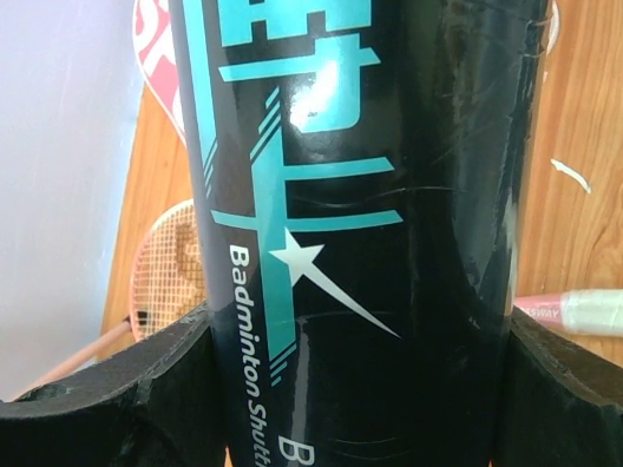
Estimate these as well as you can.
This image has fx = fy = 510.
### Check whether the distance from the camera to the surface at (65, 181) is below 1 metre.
yes

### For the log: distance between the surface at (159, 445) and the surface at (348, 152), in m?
around 0.054 metres

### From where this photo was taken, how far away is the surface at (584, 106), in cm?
around 30.2 centimetres

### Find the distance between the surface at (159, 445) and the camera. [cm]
around 8.2 centimetres

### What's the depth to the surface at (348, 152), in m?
around 0.070 metres

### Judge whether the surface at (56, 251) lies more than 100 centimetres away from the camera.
no

